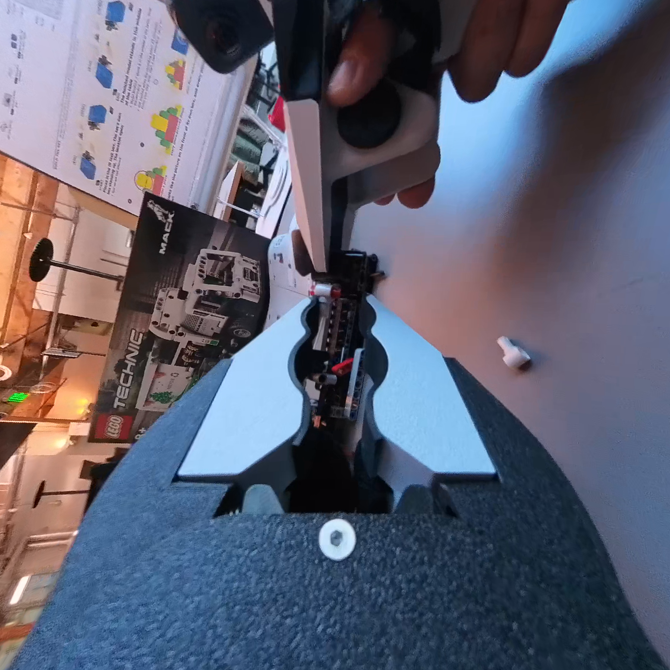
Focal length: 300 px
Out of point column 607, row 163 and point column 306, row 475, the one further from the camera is point column 306, row 475.
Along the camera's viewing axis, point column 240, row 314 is 46.5 centimeters out.
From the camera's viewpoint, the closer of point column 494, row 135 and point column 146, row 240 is point column 494, row 135.
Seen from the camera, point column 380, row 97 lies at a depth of 11.6 centimeters.
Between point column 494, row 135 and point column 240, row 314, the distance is 38.7 centimeters.
